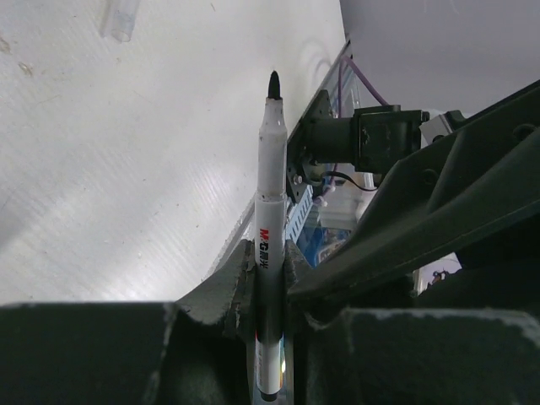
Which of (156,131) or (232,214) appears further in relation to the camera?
(232,214)

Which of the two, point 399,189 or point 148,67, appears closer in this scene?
point 399,189

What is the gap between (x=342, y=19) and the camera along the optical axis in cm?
63.2

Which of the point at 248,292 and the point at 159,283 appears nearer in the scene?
the point at 248,292

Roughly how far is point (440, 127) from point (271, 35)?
290 mm

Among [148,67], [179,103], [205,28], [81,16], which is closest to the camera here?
[81,16]

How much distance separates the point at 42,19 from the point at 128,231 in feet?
0.399

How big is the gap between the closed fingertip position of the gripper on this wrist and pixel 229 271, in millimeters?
49

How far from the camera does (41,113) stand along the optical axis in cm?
16.3

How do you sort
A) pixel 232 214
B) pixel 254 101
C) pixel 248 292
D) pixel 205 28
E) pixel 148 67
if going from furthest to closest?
pixel 254 101 → pixel 232 214 → pixel 205 28 → pixel 148 67 → pixel 248 292

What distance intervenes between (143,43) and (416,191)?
7.71 inches

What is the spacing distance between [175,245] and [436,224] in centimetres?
21.0

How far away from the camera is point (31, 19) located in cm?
15.7

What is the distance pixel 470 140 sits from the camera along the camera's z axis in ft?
0.347

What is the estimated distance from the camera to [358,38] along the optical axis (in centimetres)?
64.7

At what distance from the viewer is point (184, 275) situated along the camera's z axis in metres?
0.260

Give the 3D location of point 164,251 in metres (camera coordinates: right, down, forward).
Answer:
(-0.077, 0.033, 0.240)

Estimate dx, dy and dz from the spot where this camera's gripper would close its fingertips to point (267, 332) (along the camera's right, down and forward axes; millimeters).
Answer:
(-1, 26, -35)

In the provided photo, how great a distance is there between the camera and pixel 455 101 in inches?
26.49

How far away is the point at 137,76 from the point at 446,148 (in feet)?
0.618

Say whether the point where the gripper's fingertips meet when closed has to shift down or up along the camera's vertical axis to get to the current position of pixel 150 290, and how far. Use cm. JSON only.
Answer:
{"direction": "down", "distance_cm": 4.1}

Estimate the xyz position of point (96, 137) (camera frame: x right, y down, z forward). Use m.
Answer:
(-0.100, -0.039, 0.190)

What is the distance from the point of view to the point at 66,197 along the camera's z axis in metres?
0.176

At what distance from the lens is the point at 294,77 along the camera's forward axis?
0.425 meters

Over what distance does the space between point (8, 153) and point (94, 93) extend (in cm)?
5.7

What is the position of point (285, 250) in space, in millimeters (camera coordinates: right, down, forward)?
(6, 17, 124)

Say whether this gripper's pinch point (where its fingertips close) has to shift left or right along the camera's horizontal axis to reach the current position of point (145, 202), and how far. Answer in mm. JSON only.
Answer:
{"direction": "left", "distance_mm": 85}
